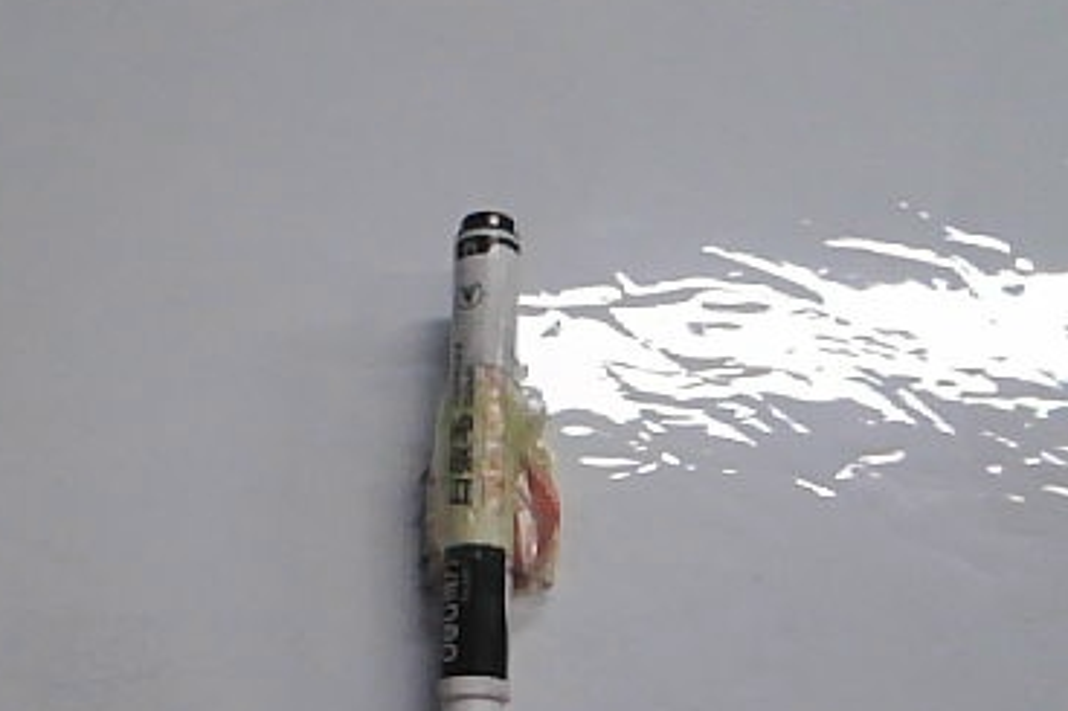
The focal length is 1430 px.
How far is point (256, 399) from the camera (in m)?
0.333
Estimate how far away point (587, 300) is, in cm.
34.6
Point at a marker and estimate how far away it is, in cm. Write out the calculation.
Pixel: (471, 474)
Edges: (435, 519), (513, 522)
Span in the image = √((513 - 435)² + (522 - 519)²) = 78 px
Real span ≈ 1.6 cm
Depth = focal length × real span / span in the image = 1430 × 1.6 / 78 = 29.3 cm
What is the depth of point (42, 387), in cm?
33.2
